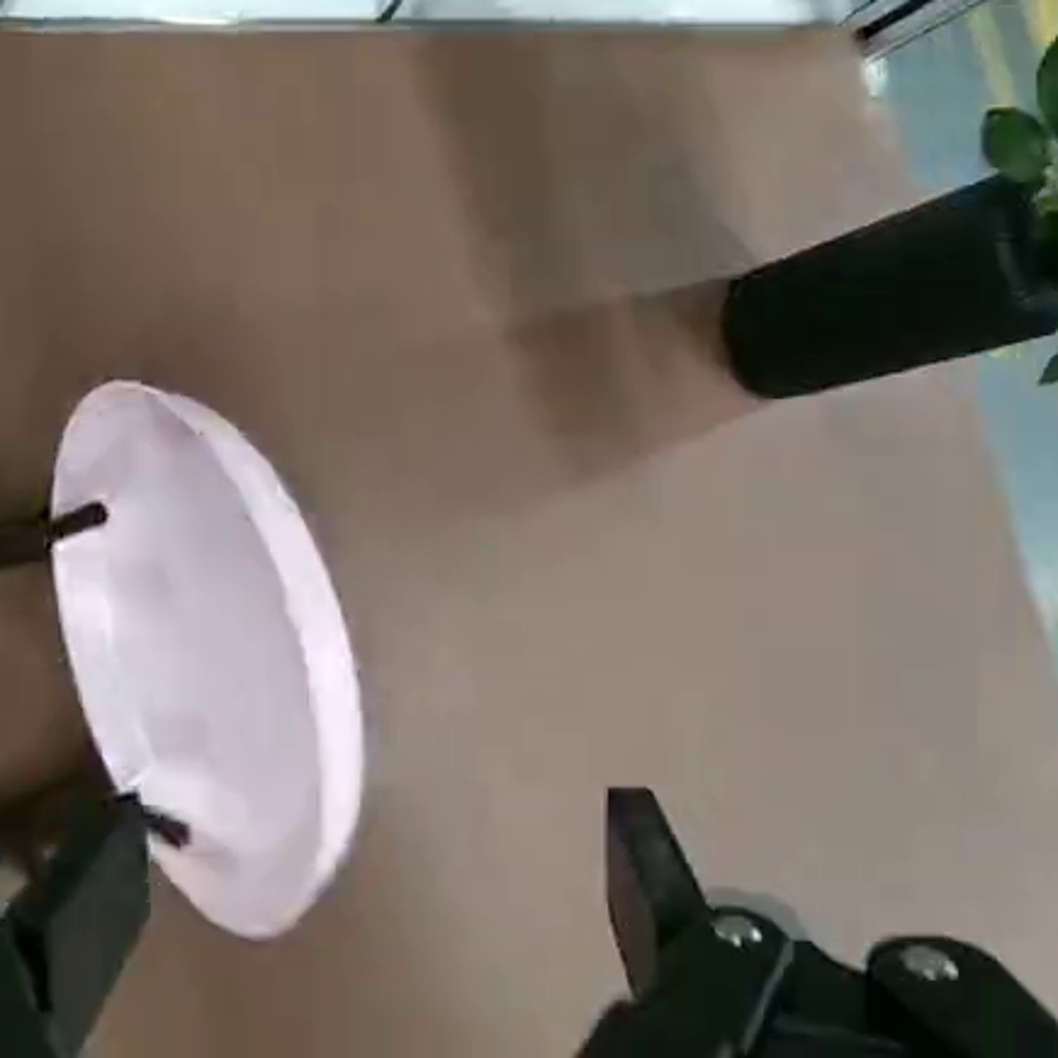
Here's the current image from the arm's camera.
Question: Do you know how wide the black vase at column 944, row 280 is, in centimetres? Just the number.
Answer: 9.1

